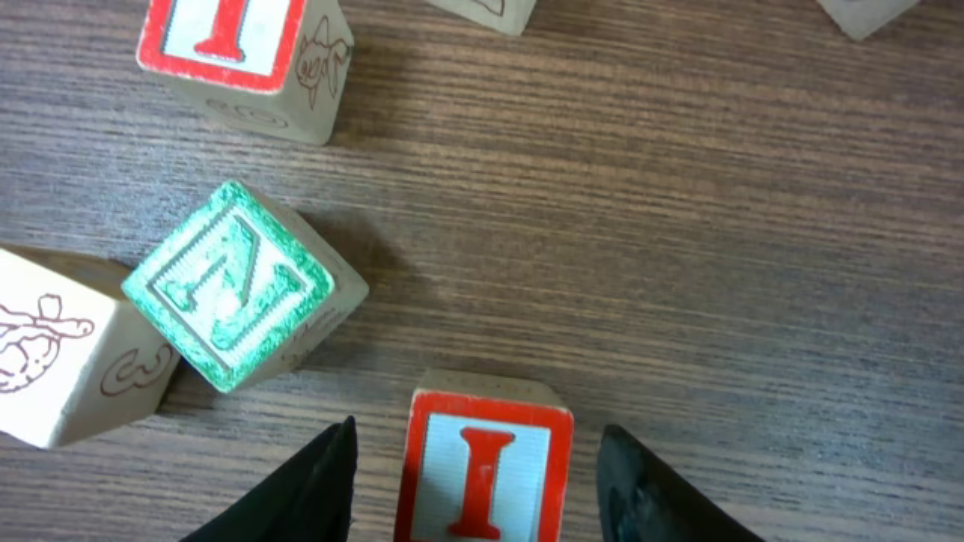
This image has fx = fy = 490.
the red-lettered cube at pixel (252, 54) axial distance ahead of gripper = 3.1cm
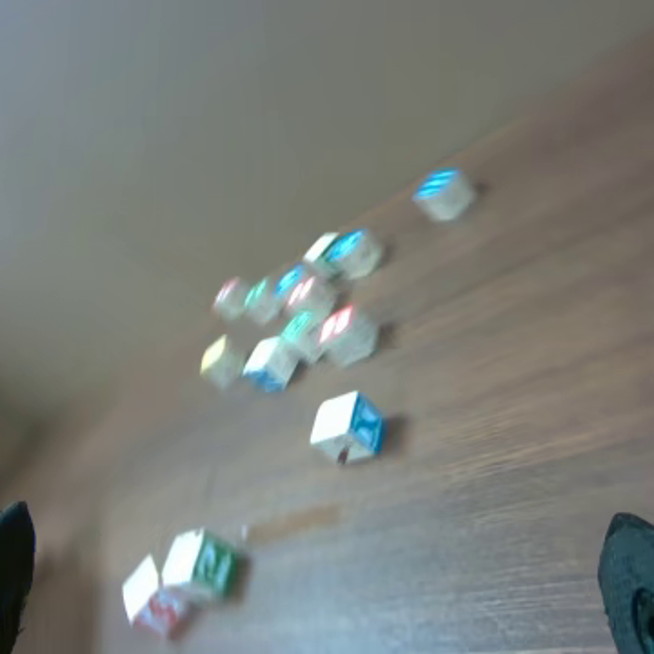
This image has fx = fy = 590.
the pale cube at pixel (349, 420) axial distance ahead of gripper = 22.2cm
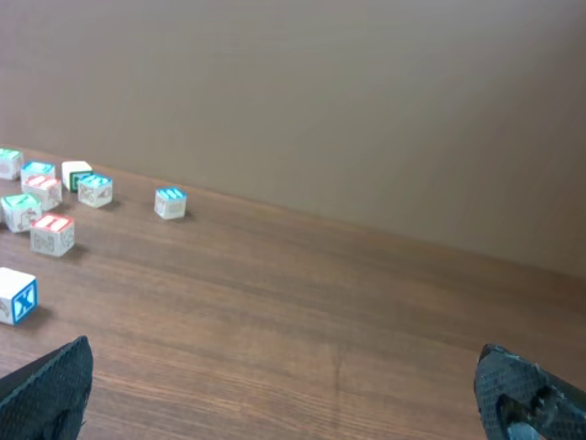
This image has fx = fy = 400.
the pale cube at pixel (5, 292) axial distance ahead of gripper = 17.8cm
